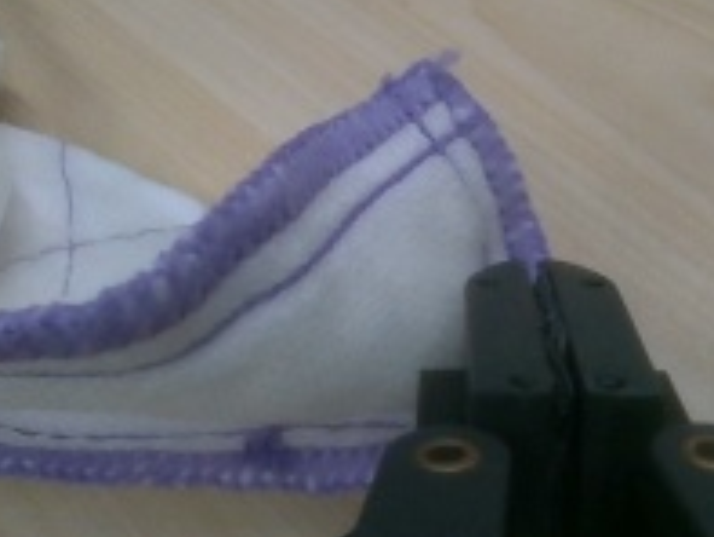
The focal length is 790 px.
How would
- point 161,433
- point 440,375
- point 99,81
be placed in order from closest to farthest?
point 440,375, point 161,433, point 99,81

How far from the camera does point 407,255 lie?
0.134m

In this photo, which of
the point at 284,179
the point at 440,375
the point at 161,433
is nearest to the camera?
the point at 440,375

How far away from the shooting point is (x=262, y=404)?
0.124m

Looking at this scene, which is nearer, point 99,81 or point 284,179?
point 284,179

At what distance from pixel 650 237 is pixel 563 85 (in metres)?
0.040

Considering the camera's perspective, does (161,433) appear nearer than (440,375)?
No

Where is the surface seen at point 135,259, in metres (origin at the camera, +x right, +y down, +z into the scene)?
(-0.041, -0.002, 0.155)

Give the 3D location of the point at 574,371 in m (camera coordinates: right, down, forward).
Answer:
(0.023, 0.011, 0.081)

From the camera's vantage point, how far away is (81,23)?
0.660ft

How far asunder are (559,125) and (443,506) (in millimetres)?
107

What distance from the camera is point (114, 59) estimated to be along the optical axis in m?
0.192

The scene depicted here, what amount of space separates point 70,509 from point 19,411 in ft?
0.067

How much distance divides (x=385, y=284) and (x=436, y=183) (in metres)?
0.028

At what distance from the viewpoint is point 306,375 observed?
12.3cm

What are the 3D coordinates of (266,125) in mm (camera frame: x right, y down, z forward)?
(-19, -30, 170)

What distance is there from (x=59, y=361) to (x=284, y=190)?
0.049 metres

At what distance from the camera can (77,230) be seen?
0.166 metres

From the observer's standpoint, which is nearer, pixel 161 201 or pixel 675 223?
pixel 675 223

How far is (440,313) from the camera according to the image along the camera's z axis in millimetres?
123

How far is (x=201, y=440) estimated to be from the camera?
0.122 metres

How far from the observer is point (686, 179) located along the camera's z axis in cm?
14.0
